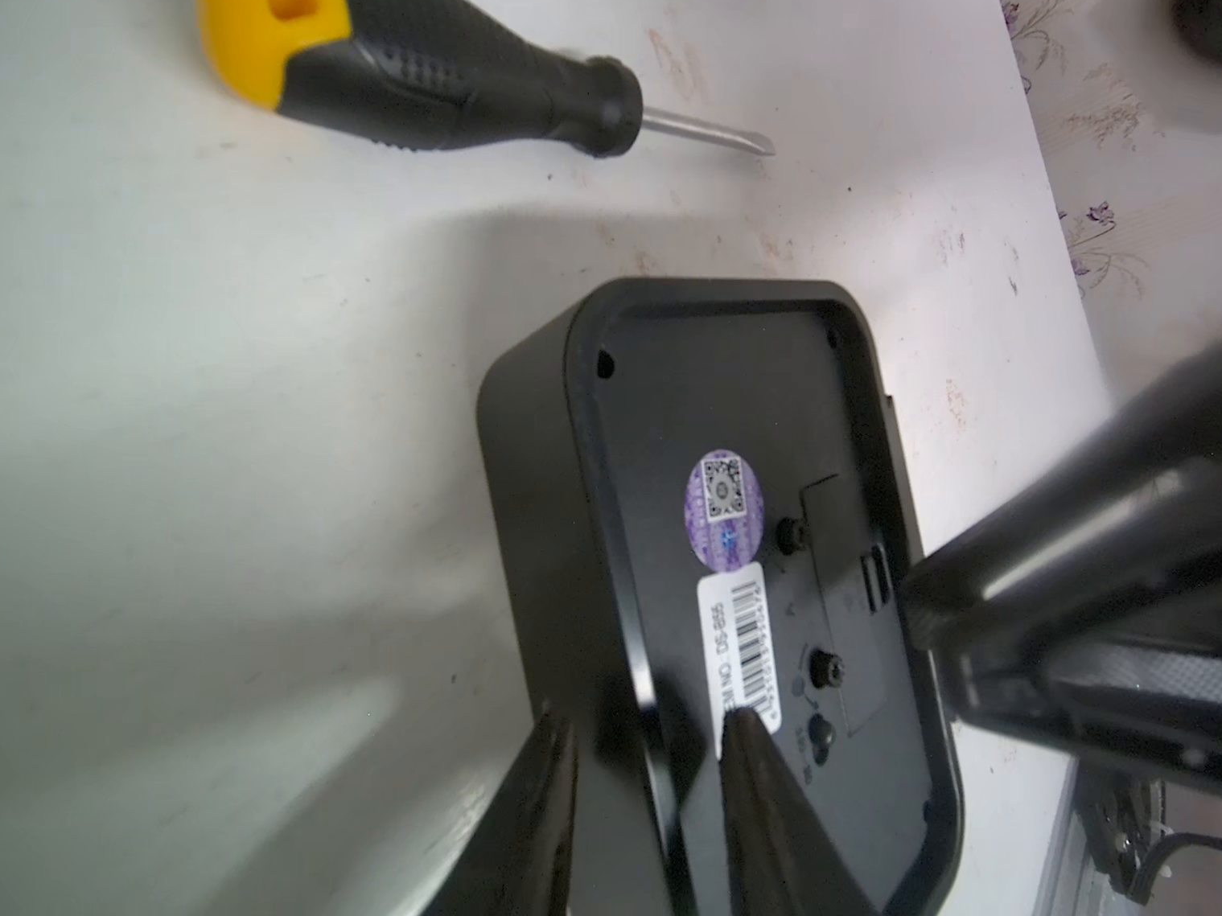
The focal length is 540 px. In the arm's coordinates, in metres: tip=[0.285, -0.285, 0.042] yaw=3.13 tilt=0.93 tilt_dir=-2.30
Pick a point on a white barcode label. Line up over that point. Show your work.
White barcode label: at (742, 646)
Going straight down, the gripper lands at: (654, 732)
Error right in the image ~ 0.019 m
Error up in the image ~ 0.011 m
Image right, in the arm's axes = (cos(yaw), sin(yaw)) = (cos(3.13), sin(3.13)) = (-1.000, 0.012)
Image up, in the arm's axes = (-sin(yaw), cos(yaw)) = (-0.012, -1.000)
Move = error right * image right + error up * image up = 0.019 * (-1.000, 0.012) + 0.011 * (-0.012, -1.000) = (-0.019, -0.011) m
New position = tip + move = (0.285, -0.285) + (-0.019, -0.011) = (0.266, -0.296) m
Length of the move = sqrt((-0.019)**2 + (-0.011)**2) = 0.022 m
Already lined up (within 0.02 m)? 0.022 >= 0.02, so no
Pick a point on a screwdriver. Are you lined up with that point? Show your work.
Screwdriver: at (424, 68)
Going straight down, the gripper lands at: (654, 732)
Error right in the image ~ -0.043 m
Error up in the image ~ 0.107 m
Image right, in the arm's axes = (cos(yaw), sin(yaw)) = (cos(3.13), sin(3.13)) = (-1.000, 0.012)
Image up, in the arm's axes = (-sin(yaw), cos(yaw)) = (-0.012, -1.000)
Move = error right * image right + error up * image up = -0.043 * (-1.000, 0.012) + 0.107 * (-0.012, -1.000) = (0.042, -0.108) m
New position = tip + move = (0.285, -0.285) + (0.042, -0.108) = (0.327, -0.393) m
Length of the move = sqrt(0.042**2 + (-0.108)**2) = 0.116 m
Lined up (within 0.02 m)? 0.116 >= 0.02, so no
